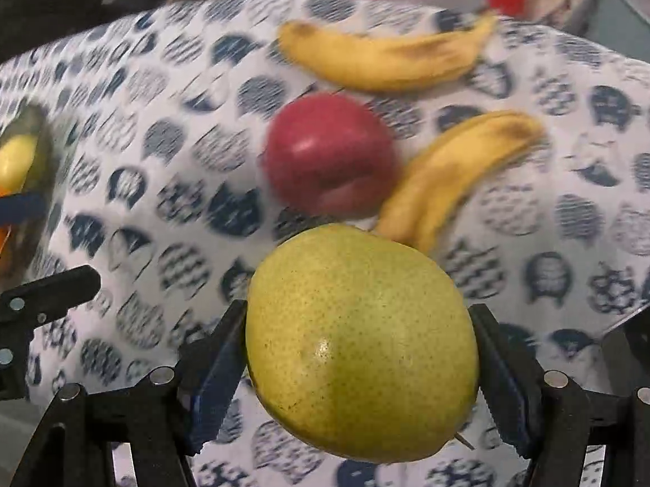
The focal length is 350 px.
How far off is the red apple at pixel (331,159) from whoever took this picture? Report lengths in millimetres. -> 170 millimetres.
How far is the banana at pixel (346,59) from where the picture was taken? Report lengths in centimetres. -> 20.3 centimetres.
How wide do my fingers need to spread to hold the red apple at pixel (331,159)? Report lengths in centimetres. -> 7.0 centimetres.
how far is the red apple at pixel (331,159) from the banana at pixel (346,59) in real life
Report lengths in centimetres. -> 7.8 centimetres.
